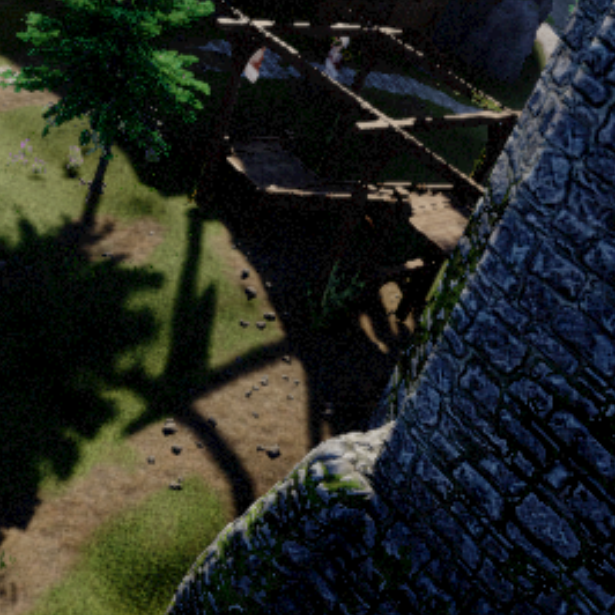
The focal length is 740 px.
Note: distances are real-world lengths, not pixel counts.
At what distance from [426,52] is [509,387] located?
133ft

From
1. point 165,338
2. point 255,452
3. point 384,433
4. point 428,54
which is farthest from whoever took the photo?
point 428,54

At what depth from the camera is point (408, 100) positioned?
3696 cm

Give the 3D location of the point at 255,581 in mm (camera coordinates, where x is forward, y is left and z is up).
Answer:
(12262, 797, -4238)

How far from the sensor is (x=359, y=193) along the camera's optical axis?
19.5 metres

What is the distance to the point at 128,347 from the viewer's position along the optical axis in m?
19.9

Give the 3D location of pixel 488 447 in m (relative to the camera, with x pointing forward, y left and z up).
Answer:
(9.56, -2.32, -1.72)

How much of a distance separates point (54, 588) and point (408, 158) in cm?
2588

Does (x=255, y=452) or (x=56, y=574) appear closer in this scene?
(x=56, y=574)

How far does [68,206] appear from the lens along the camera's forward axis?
23729 millimetres

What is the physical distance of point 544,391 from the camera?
8.76 m

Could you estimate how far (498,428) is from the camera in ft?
30.8

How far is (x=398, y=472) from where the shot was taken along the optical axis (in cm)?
1088

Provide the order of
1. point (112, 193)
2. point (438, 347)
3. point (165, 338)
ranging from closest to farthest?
point (438, 347) → point (165, 338) → point (112, 193)

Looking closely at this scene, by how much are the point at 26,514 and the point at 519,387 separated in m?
10.9

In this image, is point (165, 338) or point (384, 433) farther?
point (165, 338)

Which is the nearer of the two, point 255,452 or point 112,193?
point 255,452

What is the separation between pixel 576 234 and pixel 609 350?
4.26ft

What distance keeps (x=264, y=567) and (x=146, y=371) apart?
862 centimetres

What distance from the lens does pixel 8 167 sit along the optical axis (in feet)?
79.4

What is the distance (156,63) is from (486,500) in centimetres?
1535

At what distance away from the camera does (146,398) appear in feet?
61.8

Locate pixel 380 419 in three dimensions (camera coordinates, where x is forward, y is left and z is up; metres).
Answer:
(19.01, -1.87, -2.71)
